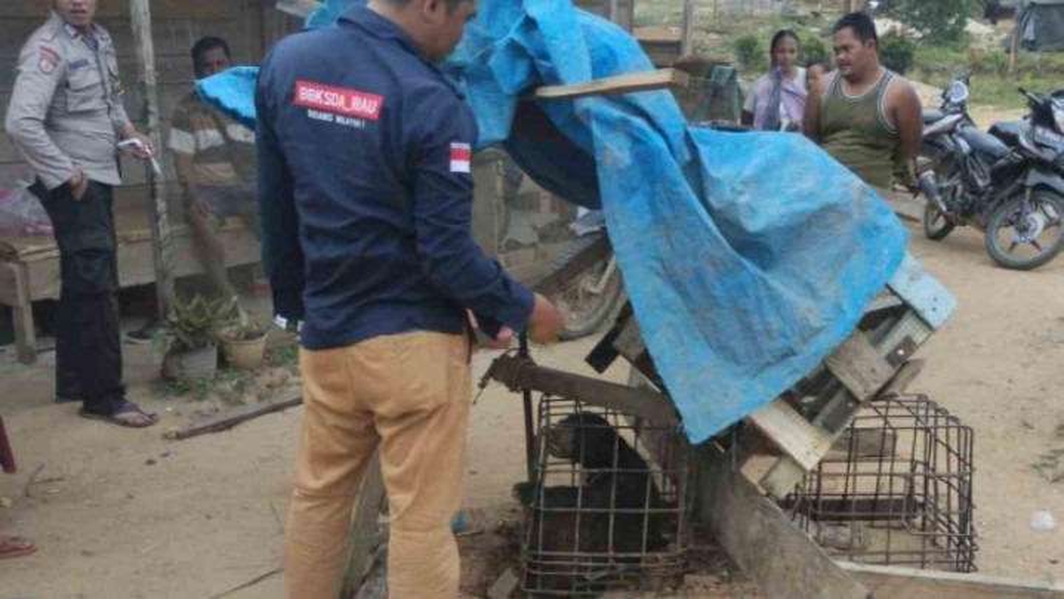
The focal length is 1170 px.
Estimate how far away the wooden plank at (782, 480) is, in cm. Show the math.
Opposite edges: (797, 463), (768, 495)
True size: about 11.5 cm
Size in pixels = sqrt((797 - 768)^2 + (495 - 463)^2) = 43 px
Depth = focal length * true size / size in pixels = 1170 * 11.5 / 43 = 312.9 cm
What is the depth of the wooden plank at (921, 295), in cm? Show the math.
Opposite edges: (897, 268), (950, 316)
True size: about 18.9 cm
Size in pixels = sqrt((950 - 897)^2 + (316 - 268)^2) = 72 px
Depth = focal length * true size / size in pixels = 1170 * 18.9 / 72 = 307.1 cm
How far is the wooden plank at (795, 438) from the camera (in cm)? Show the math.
Opposite edges: (758, 408), (822, 457)
True size: about 21.1 cm
Size in pixels = sqrt((822 - 758)^2 + (457 - 408)^2) = 81 px
Depth = focal length * true size / size in pixels = 1170 * 21.1 / 81 = 304.8 cm
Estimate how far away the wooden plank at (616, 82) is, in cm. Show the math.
Opposite edges: (526, 95), (688, 77)
True size: about 38.2 cm
Size in pixels = sqrt((688 - 526)^2 + (95 - 77)^2) = 163 px
Depth = focal length * true size / size in pixels = 1170 * 38.2 / 163 = 274.2 cm
